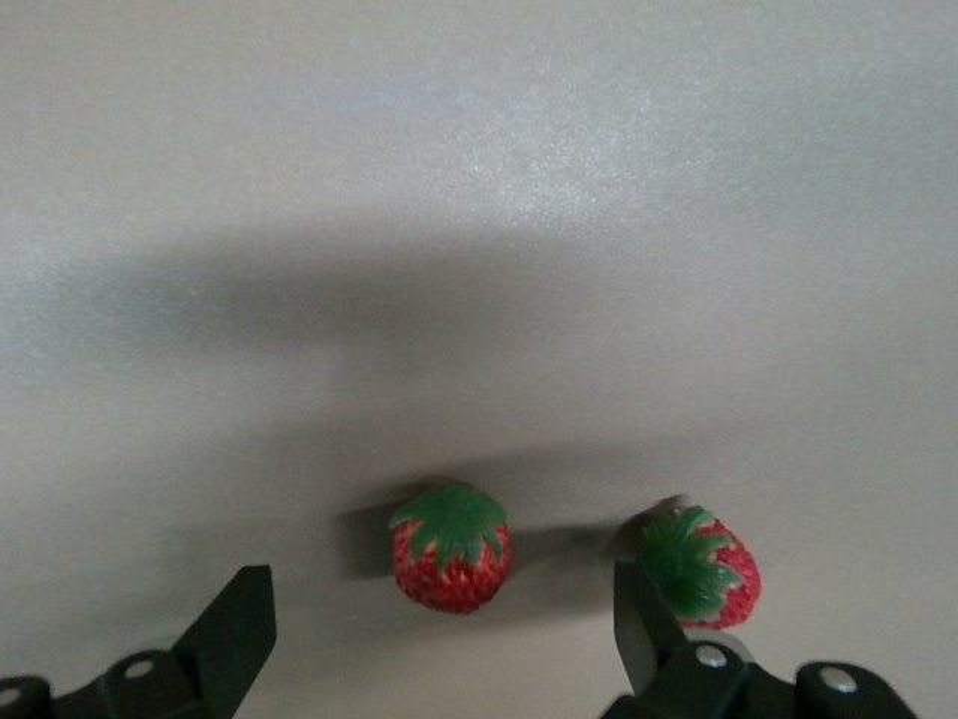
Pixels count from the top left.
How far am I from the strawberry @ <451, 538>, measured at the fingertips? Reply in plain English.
The strawberry @ <451, 538> sits 2.9 cm from the gripper's fingertips.
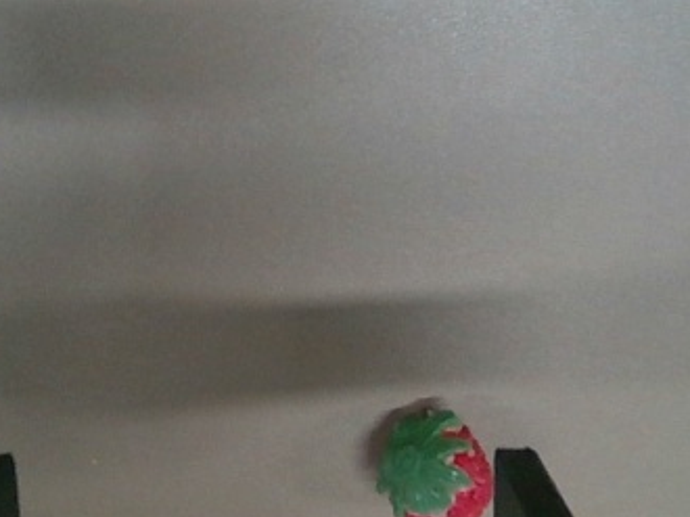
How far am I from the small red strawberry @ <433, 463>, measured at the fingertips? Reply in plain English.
The small red strawberry @ <433, 463> sits 7.0 cm from the gripper's fingertips.
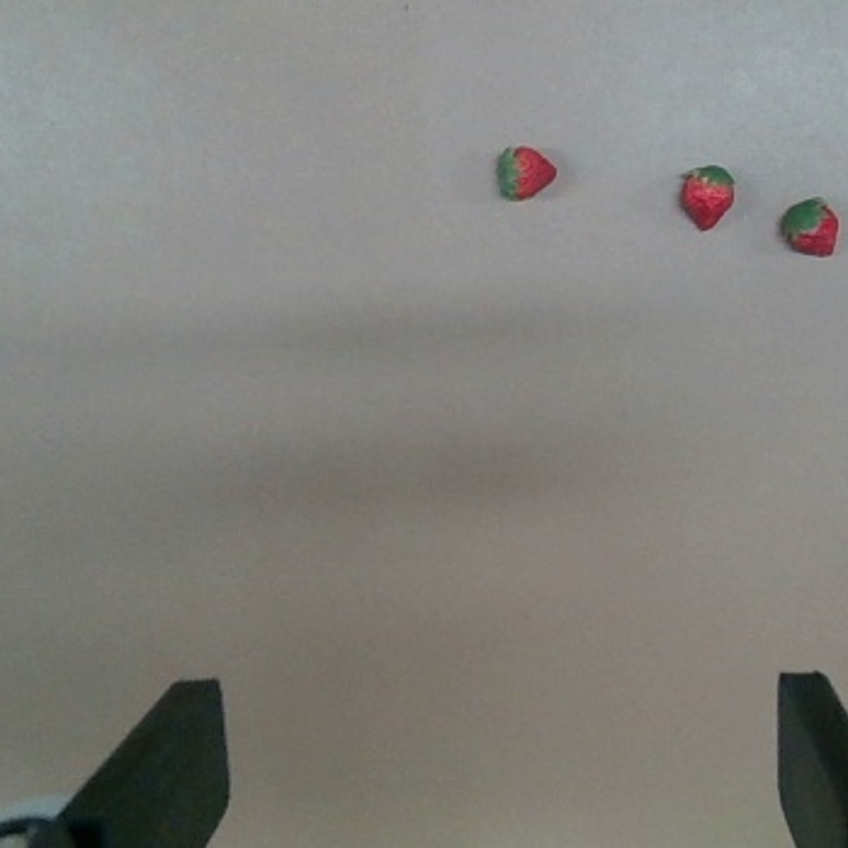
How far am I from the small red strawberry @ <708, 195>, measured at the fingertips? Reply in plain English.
The small red strawberry @ <708, 195> sits 44.4 cm from the gripper's fingertips.
